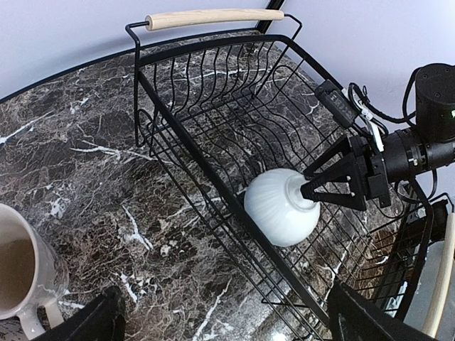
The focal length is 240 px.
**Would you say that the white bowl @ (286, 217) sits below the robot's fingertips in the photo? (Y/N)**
N

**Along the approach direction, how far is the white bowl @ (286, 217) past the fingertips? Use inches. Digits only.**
7.2

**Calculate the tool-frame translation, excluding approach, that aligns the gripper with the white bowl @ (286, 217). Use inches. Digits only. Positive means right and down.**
(3.1, 3.3)

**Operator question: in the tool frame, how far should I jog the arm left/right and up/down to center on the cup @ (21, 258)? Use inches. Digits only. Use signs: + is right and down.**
(-9.2, 3.5)

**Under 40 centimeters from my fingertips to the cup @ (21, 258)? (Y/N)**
Y

